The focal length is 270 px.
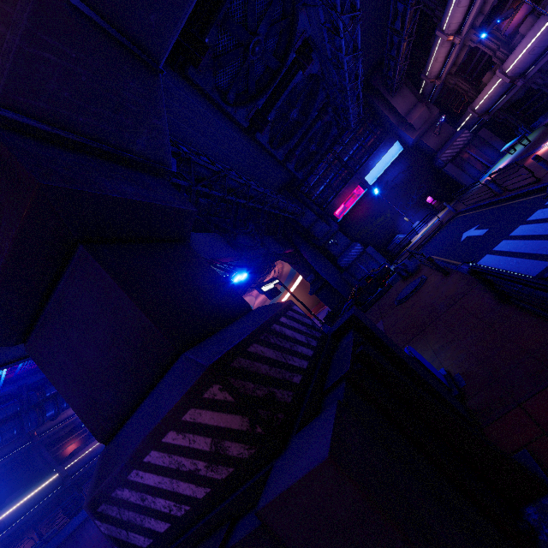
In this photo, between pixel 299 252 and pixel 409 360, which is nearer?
pixel 409 360

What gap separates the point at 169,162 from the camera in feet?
18.5

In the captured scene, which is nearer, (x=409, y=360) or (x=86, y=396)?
(x=86, y=396)

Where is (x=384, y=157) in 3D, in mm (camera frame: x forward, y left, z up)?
(27688, -11118, 11724)

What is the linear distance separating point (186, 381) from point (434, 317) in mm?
9029

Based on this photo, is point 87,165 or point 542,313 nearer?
point 87,165

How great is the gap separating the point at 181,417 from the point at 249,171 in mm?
19129

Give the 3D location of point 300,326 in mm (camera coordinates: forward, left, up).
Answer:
(4551, -448, -875)

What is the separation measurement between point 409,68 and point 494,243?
76.3 ft

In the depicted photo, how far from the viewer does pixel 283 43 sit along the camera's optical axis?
1210 centimetres

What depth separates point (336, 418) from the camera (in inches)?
78.6

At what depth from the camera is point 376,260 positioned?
2639cm

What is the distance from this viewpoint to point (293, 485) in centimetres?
173

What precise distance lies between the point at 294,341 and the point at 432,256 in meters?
15.9

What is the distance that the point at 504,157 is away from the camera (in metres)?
21.4

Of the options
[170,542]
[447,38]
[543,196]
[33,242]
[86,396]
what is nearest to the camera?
[170,542]

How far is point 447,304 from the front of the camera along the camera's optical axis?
9.14m

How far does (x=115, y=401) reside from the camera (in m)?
3.47

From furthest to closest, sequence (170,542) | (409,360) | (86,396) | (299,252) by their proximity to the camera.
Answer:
(299,252) > (409,360) > (86,396) > (170,542)

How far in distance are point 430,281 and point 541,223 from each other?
4.55m

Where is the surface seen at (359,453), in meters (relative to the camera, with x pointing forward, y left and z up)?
(1.85, -0.58, -1.21)

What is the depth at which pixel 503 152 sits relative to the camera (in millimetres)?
22250

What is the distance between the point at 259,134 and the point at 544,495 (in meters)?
16.0
